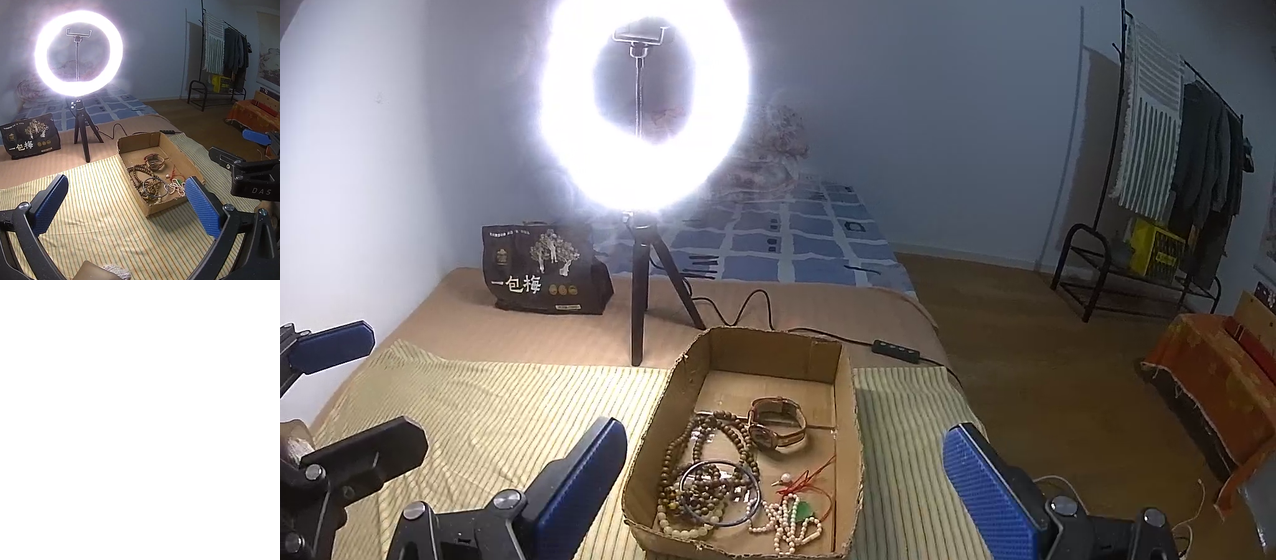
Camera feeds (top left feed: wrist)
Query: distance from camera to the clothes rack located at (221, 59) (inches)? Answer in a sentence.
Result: The distance from the camera to the clothes rack located at (221, 59) is 67 inches.
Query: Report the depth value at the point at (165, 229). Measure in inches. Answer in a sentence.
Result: The distance from the camera to the point at (165, 229) is 11 inches.
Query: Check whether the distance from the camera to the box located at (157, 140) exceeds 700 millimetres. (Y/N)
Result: N
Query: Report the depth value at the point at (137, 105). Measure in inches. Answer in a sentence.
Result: The camera sees the point at (137, 105) at a depth of 38 inches.
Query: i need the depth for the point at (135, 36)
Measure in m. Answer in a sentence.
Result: From the viewpoint of this photo, the point at (135, 36) is 1.47 metres away.
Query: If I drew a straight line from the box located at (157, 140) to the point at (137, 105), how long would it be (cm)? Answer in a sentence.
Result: A straight line from the box located at (157, 140) to the point at (137, 105) would be 50 centimetres long.
